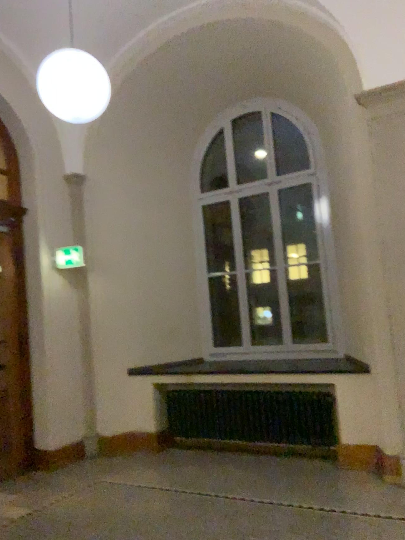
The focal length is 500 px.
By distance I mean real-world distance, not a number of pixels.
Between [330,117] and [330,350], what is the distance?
2206 millimetres

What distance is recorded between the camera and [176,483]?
4328 millimetres

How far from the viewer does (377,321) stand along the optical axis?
422cm

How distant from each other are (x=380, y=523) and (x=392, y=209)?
2.33 metres

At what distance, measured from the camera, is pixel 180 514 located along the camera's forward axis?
371 centimetres

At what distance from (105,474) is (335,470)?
2.11 meters

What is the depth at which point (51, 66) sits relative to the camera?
3.39 metres

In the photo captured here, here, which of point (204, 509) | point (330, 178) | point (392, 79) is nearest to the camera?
point (204, 509)

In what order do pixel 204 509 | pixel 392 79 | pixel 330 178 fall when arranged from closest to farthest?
pixel 204 509 → pixel 392 79 → pixel 330 178

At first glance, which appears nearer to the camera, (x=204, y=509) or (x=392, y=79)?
(x=204, y=509)

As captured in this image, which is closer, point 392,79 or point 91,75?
point 91,75

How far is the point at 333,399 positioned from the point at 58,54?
3.77 meters

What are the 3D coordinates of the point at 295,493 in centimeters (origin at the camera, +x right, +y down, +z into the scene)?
(74, 176, 395)

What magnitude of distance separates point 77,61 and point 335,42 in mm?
2279

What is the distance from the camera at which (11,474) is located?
487cm

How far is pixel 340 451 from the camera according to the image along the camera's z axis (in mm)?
4700

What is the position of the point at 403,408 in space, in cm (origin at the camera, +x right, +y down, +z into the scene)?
(155, 107, 387)

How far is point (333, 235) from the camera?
492 cm

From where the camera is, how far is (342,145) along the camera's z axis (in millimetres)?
4534

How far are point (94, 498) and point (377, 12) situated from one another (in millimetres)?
4641

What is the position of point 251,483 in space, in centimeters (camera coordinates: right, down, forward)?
(41, 179, 421)

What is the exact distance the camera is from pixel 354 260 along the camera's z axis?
4.58 meters
